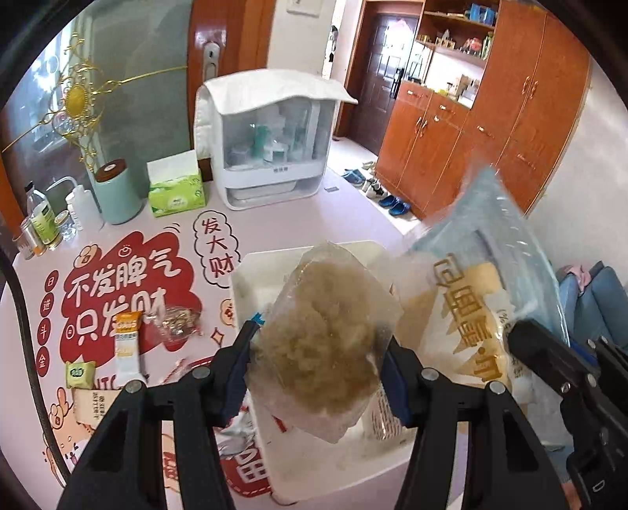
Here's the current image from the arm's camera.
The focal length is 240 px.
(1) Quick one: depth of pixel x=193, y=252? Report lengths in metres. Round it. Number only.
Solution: 0.42
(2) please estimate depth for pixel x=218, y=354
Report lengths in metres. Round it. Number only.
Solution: 0.08
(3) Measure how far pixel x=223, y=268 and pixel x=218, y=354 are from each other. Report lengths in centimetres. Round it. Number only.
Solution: 35
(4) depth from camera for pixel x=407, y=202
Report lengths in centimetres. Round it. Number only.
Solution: 194
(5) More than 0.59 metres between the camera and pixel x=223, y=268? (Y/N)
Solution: N
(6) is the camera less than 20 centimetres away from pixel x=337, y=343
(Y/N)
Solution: Y
